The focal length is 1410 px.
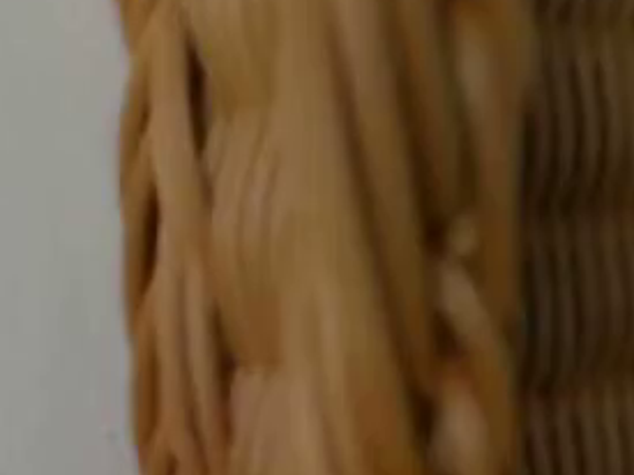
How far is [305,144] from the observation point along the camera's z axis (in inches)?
3.96

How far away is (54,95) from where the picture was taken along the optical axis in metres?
0.160

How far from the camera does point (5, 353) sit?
0.519ft

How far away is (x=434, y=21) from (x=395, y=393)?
0.027 meters

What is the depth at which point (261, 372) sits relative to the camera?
0.339 ft

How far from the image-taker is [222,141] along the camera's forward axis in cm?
10.8

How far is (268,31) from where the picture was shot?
0.336ft

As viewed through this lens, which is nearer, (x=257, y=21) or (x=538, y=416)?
(x=257, y=21)

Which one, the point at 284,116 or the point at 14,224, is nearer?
the point at 284,116

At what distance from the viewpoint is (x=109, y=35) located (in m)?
0.164

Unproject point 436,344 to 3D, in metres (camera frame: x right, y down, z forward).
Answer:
(0.009, 0.008, 0.101)

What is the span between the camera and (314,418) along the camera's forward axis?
9.8cm

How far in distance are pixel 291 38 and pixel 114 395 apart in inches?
3.06

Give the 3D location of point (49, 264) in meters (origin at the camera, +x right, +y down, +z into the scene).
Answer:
(-0.030, 0.003, 0.161)

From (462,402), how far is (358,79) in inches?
0.95

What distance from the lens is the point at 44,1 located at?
0.519 feet

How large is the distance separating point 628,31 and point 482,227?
57mm

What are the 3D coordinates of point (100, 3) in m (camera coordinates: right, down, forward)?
(-0.025, -0.027, 0.163)

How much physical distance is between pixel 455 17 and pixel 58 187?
0.071 m
